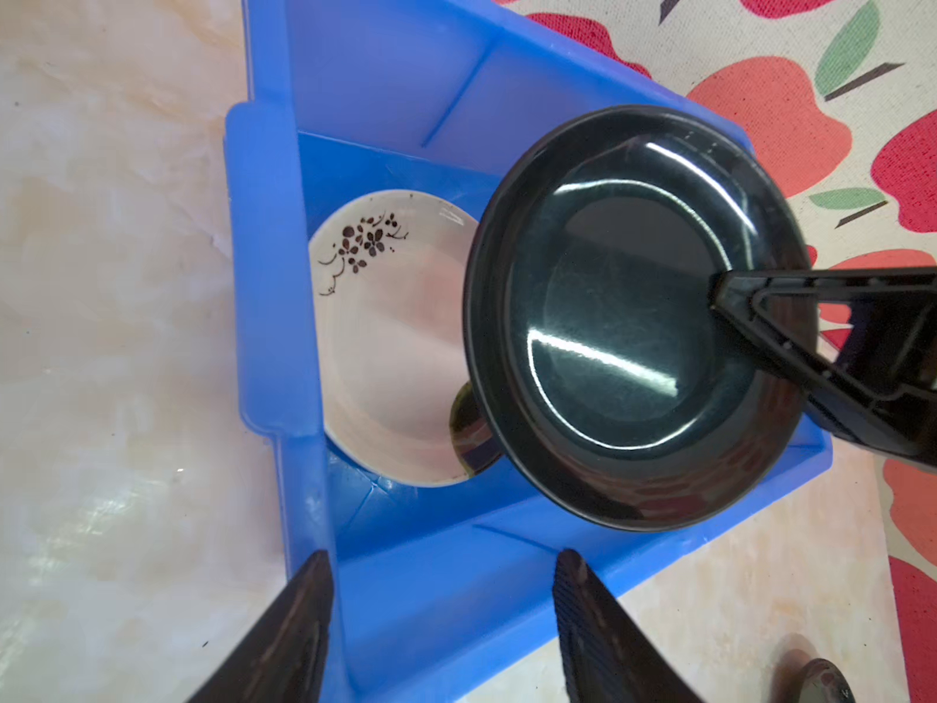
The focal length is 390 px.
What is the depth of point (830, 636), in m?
0.422
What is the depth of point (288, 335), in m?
0.108
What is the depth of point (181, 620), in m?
0.159
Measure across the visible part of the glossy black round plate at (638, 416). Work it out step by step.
Real span ≈ 15.1 cm
Edge pixels: (627, 529), (642, 107)
Span in the image = √((642 − 627)² + (529 − 107)²) = 422 px
